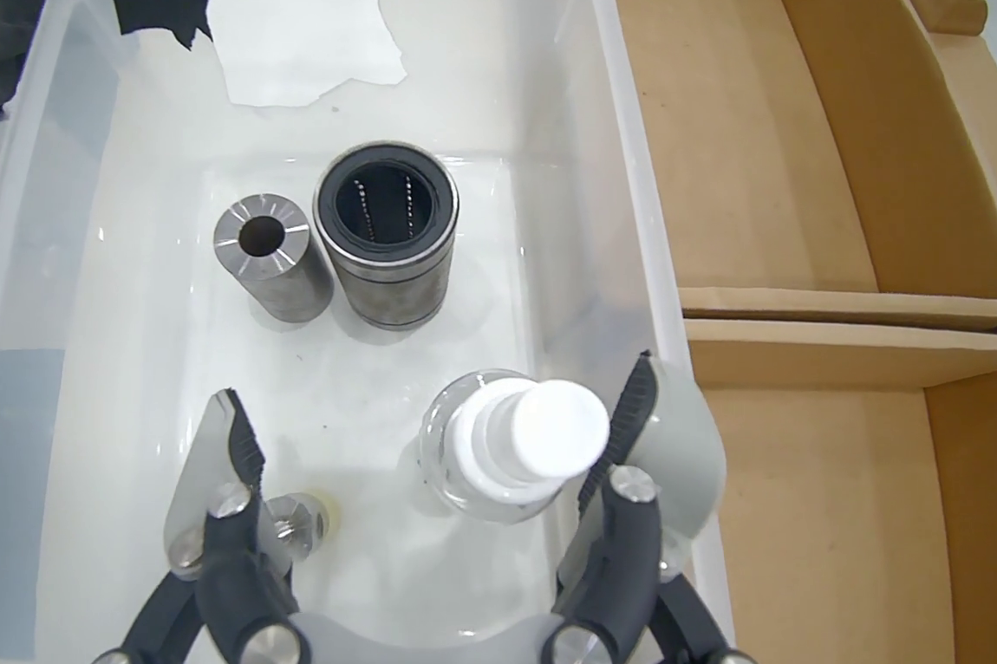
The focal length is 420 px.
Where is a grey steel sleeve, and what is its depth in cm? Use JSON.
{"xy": [270, 257], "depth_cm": 16.1}
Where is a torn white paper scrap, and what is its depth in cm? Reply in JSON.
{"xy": [304, 40], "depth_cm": 16.3}
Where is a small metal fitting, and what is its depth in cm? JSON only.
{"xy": [300, 526], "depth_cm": 14.6}
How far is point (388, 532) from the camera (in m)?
0.190
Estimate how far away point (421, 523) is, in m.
0.191
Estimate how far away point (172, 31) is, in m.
0.152
